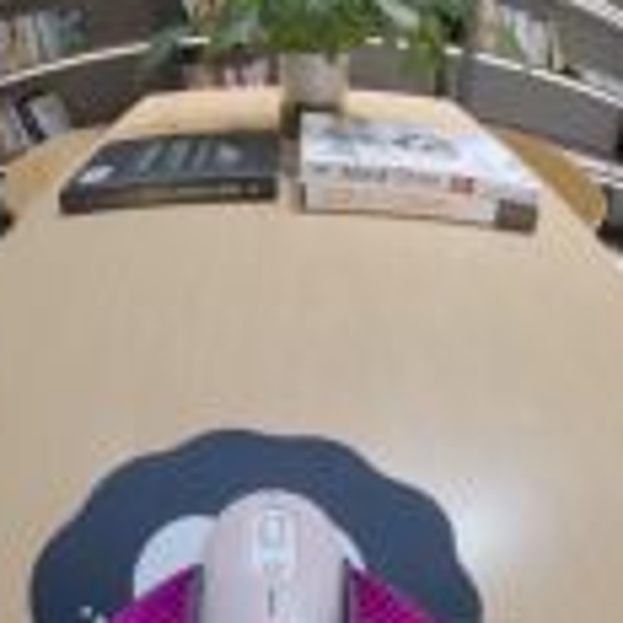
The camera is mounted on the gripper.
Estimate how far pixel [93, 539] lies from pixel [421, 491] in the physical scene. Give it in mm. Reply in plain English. Somewhere around 172 mm.
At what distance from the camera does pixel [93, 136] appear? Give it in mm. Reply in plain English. Maybe 886 mm.
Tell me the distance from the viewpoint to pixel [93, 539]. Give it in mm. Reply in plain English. 196 mm.
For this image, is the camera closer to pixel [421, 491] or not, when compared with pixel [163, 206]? Yes
